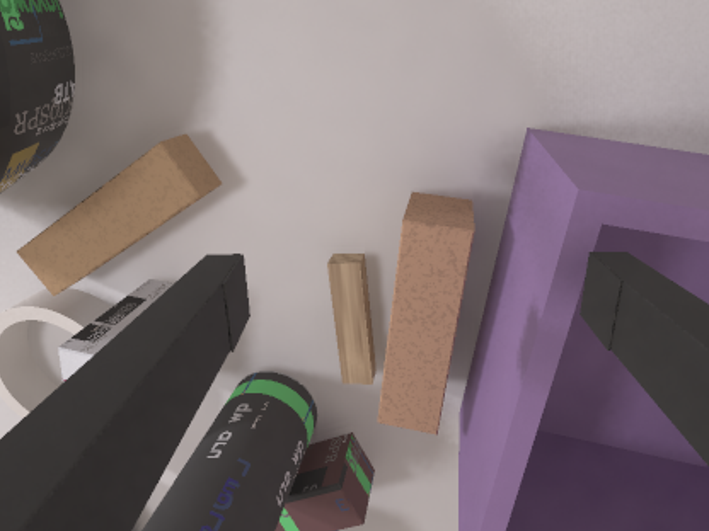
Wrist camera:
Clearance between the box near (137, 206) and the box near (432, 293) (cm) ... 9.9
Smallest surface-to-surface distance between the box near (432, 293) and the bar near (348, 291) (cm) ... 0.7
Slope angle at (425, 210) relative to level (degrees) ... 90
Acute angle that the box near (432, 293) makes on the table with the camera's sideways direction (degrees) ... 85
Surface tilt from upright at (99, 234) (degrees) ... 90
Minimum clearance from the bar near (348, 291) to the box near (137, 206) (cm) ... 6.8
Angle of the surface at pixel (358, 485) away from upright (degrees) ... 0
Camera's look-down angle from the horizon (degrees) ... 63
